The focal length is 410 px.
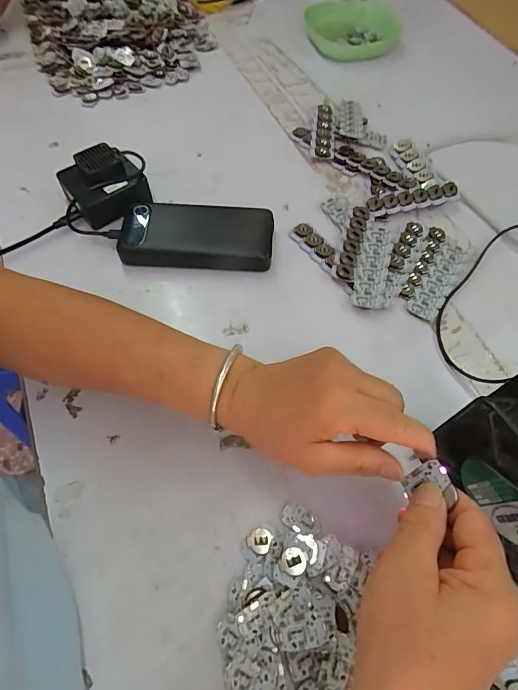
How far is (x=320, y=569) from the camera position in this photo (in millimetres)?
285

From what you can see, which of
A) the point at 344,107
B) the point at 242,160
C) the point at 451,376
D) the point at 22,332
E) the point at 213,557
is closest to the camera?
the point at 22,332

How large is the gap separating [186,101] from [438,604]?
2.068ft

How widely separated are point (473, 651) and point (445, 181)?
46.2 centimetres

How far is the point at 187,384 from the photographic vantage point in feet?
0.899

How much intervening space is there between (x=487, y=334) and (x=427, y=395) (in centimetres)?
10.0

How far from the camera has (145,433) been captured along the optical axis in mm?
345

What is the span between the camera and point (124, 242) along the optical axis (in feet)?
1.340

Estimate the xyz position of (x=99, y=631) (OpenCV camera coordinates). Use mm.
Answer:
(-107, 193, 279)

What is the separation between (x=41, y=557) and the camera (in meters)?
0.276

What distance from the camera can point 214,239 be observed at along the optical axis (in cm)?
41.6

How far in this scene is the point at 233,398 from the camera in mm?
267

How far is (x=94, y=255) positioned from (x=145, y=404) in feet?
0.593

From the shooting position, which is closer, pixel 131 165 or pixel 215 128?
pixel 131 165

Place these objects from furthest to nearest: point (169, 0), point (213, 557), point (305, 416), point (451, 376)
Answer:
1. point (169, 0)
2. point (451, 376)
3. point (213, 557)
4. point (305, 416)

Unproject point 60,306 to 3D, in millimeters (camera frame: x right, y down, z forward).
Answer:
(-136, -27, 282)

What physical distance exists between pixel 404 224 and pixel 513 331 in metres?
0.162

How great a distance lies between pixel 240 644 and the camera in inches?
10.43

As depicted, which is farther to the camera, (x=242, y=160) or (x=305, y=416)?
(x=242, y=160)

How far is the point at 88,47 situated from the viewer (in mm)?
591

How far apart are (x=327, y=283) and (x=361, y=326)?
0.201ft

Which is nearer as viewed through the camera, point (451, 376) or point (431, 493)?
point (431, 493)

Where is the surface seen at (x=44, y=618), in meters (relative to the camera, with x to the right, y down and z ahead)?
(-0.128, 0.164, 0.249)
